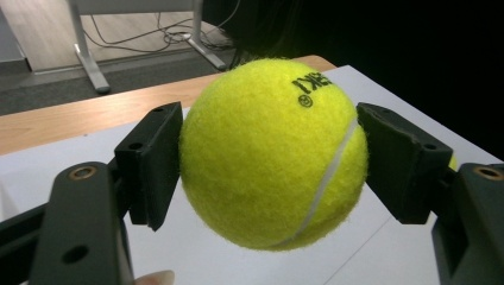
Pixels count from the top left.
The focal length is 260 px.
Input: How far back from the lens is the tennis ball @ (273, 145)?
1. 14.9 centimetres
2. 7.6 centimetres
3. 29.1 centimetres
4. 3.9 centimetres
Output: 2
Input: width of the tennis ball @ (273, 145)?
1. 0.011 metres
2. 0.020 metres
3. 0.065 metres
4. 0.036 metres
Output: 3
